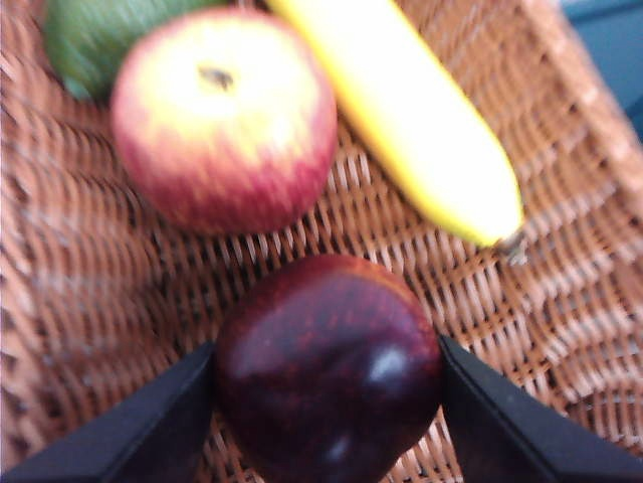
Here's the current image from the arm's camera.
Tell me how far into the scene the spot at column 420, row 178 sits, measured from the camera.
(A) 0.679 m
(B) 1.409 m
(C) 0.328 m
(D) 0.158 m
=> (D) 0.158 m
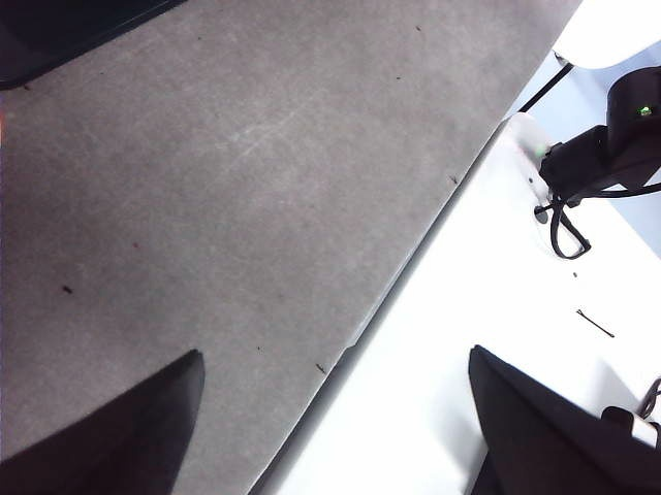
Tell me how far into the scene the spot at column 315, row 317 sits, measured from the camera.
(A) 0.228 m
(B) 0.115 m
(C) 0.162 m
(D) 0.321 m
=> (D) 0.321 m
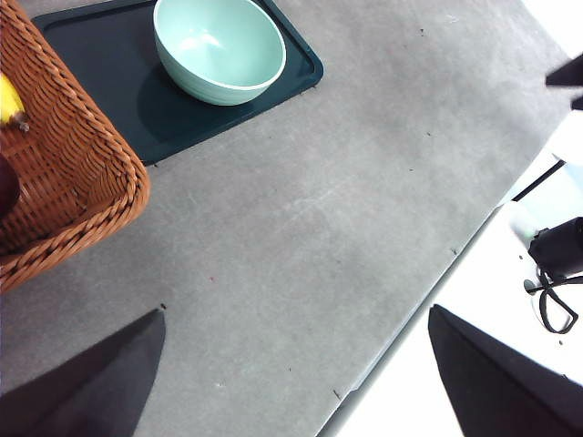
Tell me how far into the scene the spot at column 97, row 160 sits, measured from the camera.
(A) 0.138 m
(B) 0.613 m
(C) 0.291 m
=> (C) 0.291 m
